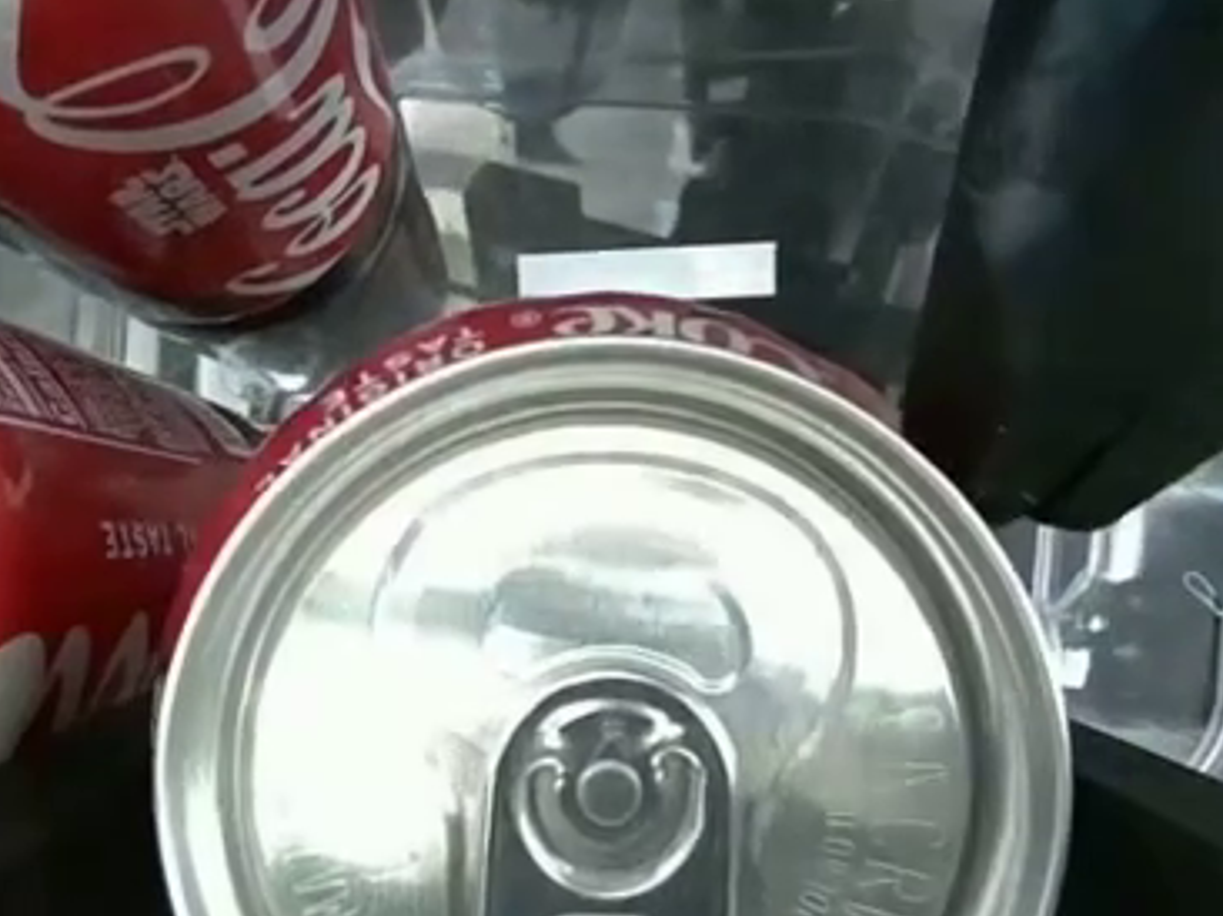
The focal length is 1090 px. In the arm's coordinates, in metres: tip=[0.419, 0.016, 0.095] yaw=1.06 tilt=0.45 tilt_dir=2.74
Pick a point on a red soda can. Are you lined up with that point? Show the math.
Red soda can: pixel (613, 804)
Going straight down, the gripper lands at: (588, 731)
Gap right in the picture ≈ 0.000 m
Gap up in the picture ≈ -0.002 m
Picture right, in the arm's axes = (cos(yaw), sin(yaw)) = (cos(1.06), sin(1.06)) = (0.489, 0.872)
Picture up, in the arm's axes = (-sin(yaw), cos(yaw)) = (-0.872, 0.489)
Move = gap right × picture right + gap up × picture up = 0.000 × (0.489, 0.872) + (-0.002) × (-0.872, 0.489) = (0.002, -0.001) m
New position = tip + move = (0.419, 0.016) + (0.002, -0.001) = (0.421, 0.015) m
Length of the move = √(0.002² + (-0.001)²) = 0.002 m
Lined up (within 0.02 m)? 0.002 < 0.02, so yes
